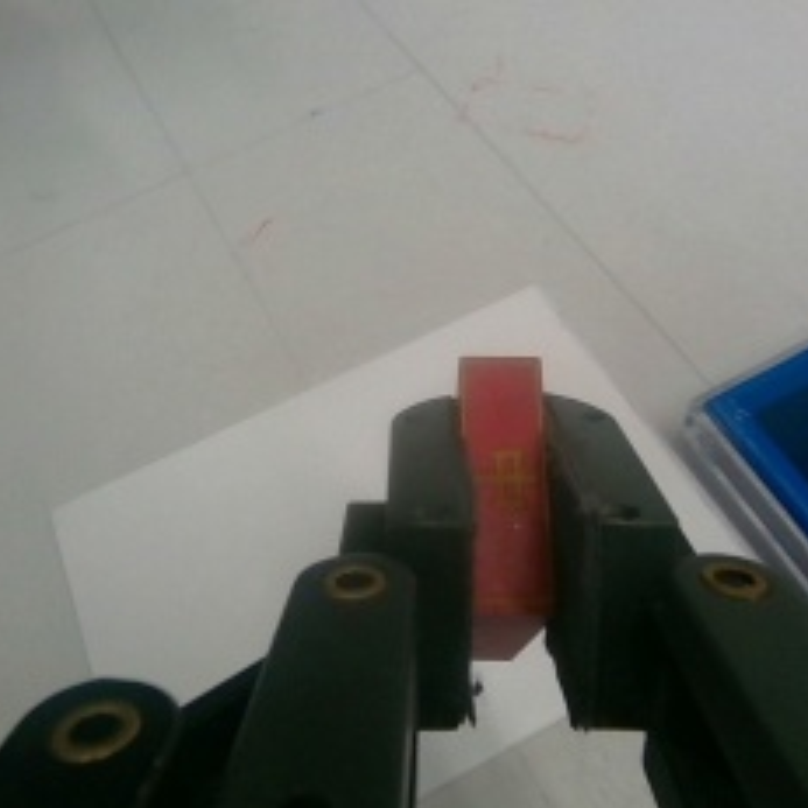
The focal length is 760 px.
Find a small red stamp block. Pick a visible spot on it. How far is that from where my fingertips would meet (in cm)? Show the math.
Where the fingertips would meet: pixel (489, 463), depth ≈ 11.2 cm
Small red stamp block: pixel (501, 501), depth ≈ 9.2 cm
Forward = object depth - fingertip depth = 9.2 - 11.2 = -2.0 cm
Right of the fingertips ≈ 0.0 cm
Down from the fingertips ≈ 0.4 cm
Straight-line distance = sqrt(forward^2 + right^2 + down^2) = sqrt((-2.0)^2 + 0.0^2 + 0.4^2) = 2.0 cm
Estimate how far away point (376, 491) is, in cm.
19.5
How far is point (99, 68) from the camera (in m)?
0.29
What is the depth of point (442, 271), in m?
0.23
